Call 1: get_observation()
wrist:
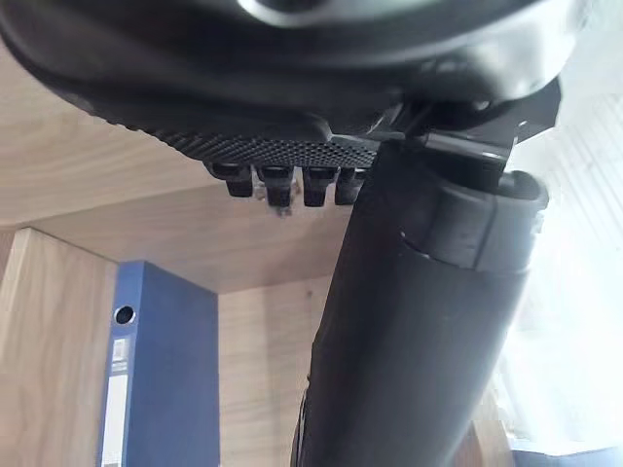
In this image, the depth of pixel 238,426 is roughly 0.527 m.
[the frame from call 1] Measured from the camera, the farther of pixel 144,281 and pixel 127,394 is pixel 144,281.
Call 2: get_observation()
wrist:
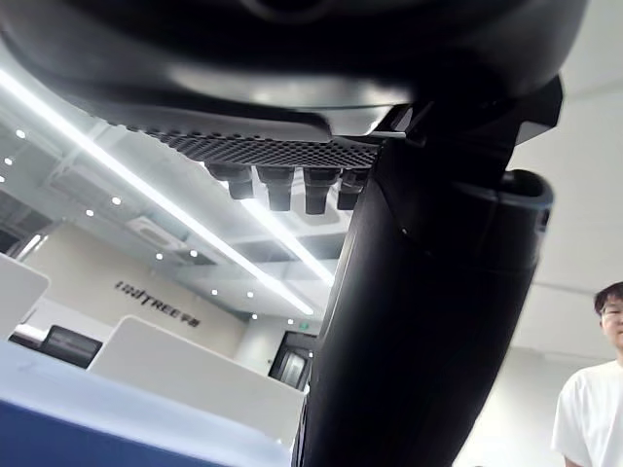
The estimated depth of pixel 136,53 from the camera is 0.038 m.
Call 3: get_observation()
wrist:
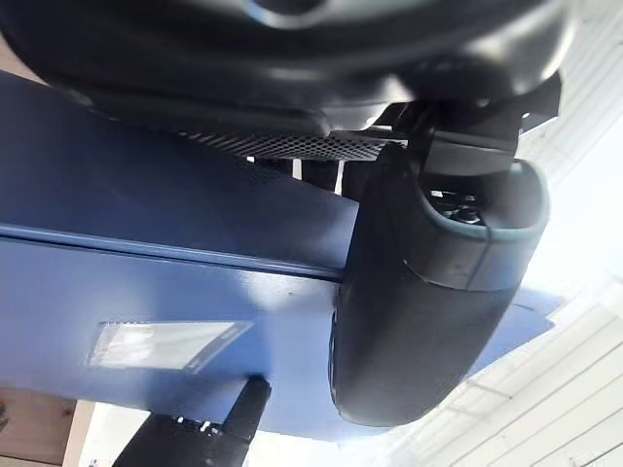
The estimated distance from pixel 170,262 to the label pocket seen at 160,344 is 0.058 m.
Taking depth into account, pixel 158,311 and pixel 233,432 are 0.105 m apart.
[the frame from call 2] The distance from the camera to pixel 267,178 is 0.131 m.
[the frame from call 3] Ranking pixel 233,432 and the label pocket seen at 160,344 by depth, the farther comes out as pixel 233,432.
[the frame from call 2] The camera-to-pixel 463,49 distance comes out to 0.038 m.
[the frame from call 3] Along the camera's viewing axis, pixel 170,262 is 0.089 m out.
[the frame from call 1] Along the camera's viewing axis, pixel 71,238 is 0.335 m out.
